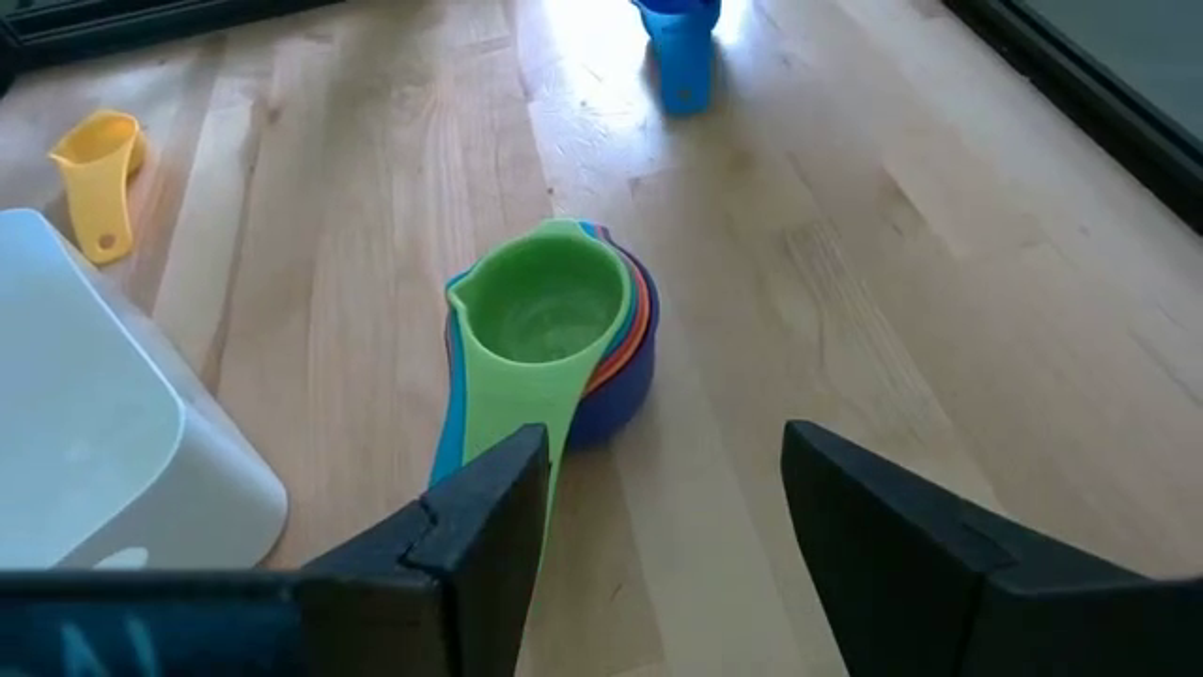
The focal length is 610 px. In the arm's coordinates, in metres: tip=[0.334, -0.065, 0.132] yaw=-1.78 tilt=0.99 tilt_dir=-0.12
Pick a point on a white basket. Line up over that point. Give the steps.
White basket: pixel (140, 488)
Where the gripper would land: (684, 615)
Gap right in the image ≈ -0.164 m
Gap up in the image ≈ 0.023 m
Image right, in the arm's axes = (cos(yaw), sin(yaw)) = (cos(-1.78), sin(-1.78)) = (-0.208, -0.978)
Image up, in the arm's axes = (-sin(yaw), cos(yaw)) = (0.978, -0.208)
Move = gap right × image right + gap up × image up = -0.164 × (-0.208, -0.978) + 0.023 × (0.978, -0.208) = (0.057, 0.156) m
Target = tip + move = (0.334, -0.065) + (0.057, 0.156) = (0.391, 0.091) m
Distance to move = √(0.057² + 0.156²) = 0.166 m
Lined up already (within 0.02 m)? 0.166 ≥ 0.02, so no
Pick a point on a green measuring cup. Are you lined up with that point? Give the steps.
Green measuring cup: pixel (540, 298)
Where the gripper would land: (684, 615)
Gap right in the image ≈ -0.051 m
Gap up in the image ≈ 0.113 m
Image right, in the arm's axes = (cos(yaw), sin(yaw)) = (cos(-1.78), sin(-1.78)) = (-0.208, -0.978)
Image up, in the arm's axes = (-sin(yaw), cos(yaw)) = (0.978, -0.208)
Move = gap right × image right + gap up × image up = -0.051 × (-0.208, -0.978) + 0.113 × (0.978, -0.208) = (0.121, 0.026) m
Target = tip + move = (0.334, -0.065) + (0.121, 0.026) = (0.455, -0.039) m
Distance to move = √(0.121² + 0.026²) = 0.124 m
Lined up (within 0.02 m)? 0.124 ≥ 0.02, so no
